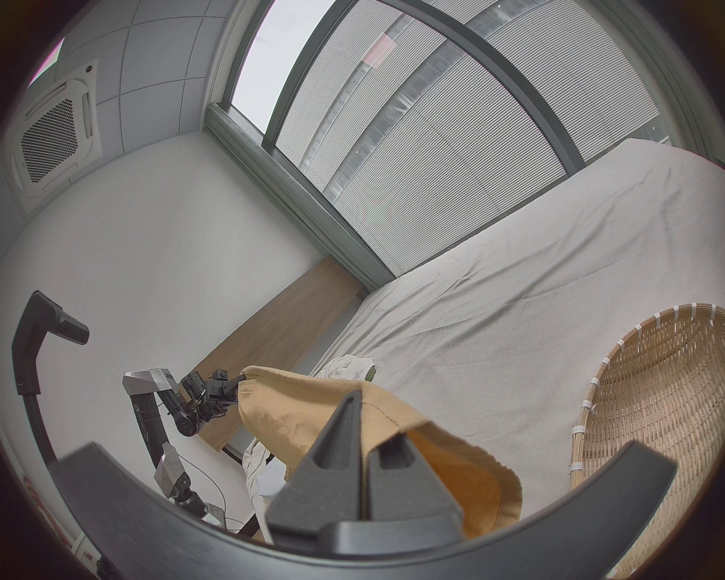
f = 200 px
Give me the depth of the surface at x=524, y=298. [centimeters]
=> Close to 37.8cm.
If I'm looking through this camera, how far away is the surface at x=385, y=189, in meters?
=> It's about 1.213m away.
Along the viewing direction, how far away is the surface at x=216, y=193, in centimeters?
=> The surface at x=216, y=193 sits about 127.4cm away.
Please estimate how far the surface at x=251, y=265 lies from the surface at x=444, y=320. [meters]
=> About 1.276m, straight-line.
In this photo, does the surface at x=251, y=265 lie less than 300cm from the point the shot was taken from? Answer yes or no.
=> yes
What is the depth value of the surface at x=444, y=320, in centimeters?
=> Depth: 57.7cm.
